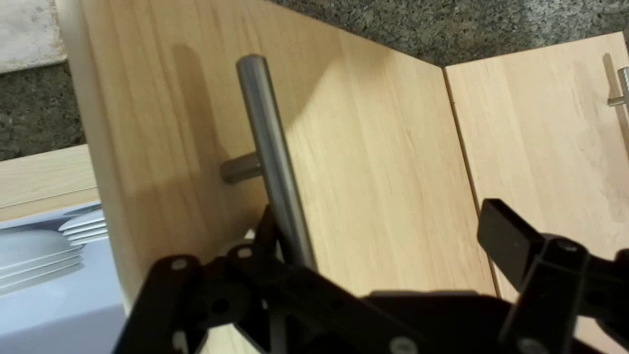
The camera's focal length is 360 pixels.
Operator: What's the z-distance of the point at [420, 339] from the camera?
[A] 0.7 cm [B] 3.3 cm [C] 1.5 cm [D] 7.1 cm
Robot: [D]
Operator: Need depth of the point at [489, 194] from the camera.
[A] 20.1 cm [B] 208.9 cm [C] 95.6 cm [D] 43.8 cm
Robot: [D]
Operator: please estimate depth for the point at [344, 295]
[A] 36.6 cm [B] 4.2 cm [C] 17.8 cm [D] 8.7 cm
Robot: [D]
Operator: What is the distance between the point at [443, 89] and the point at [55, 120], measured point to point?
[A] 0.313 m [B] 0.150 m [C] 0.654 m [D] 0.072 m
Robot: [C]
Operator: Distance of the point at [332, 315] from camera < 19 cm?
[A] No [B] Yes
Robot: [B]
